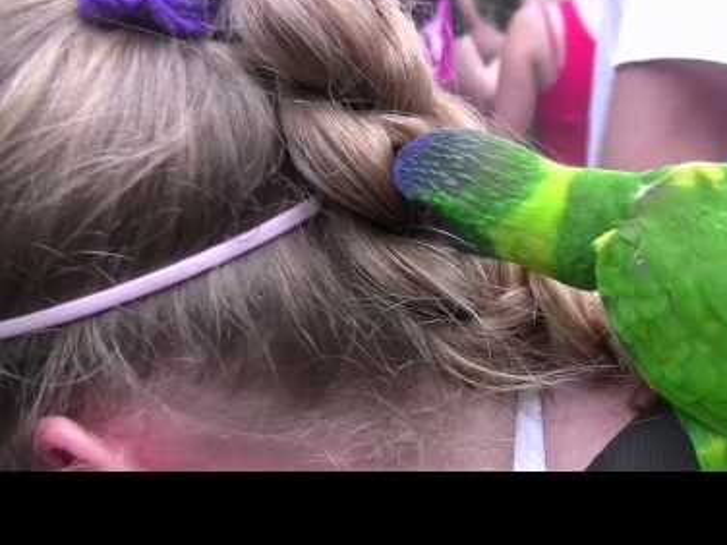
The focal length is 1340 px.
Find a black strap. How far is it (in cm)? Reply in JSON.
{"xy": [648, 447], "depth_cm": 55.8}
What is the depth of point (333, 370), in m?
0.56
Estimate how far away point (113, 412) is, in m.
0.55
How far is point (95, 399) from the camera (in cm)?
54.7
